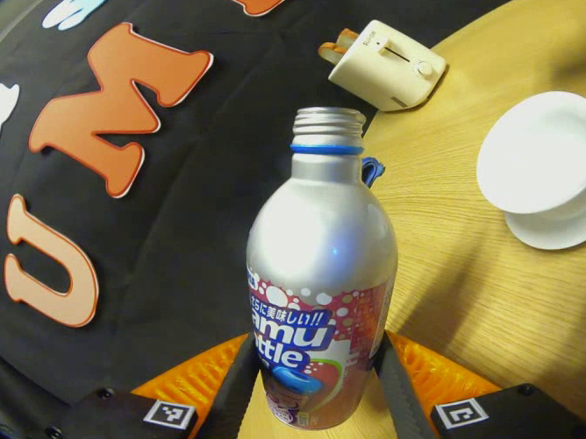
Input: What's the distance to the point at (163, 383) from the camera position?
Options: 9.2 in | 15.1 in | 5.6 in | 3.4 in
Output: 3.4 in
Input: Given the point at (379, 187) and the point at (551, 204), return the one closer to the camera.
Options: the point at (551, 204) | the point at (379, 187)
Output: the point at (551, 204)
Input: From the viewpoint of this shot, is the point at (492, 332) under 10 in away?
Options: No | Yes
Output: Yes
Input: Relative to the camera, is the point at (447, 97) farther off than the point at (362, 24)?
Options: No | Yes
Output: No
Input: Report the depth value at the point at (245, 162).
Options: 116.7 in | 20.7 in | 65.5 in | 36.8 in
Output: 20.7 in
